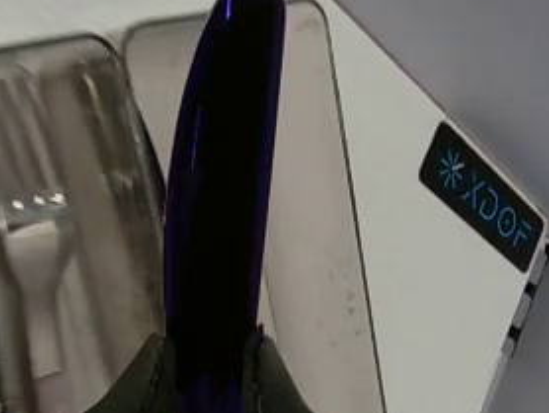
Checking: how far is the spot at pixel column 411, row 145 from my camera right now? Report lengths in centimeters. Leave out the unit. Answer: 37.9
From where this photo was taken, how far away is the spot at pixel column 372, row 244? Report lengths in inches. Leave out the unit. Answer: 14.4
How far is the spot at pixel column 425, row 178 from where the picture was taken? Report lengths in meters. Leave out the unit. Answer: 0.386
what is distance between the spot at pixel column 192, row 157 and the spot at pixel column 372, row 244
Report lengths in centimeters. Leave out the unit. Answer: 24.7
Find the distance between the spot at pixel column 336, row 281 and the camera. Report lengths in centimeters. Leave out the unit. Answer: 34.8
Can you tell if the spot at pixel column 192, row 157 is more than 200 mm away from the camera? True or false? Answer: false
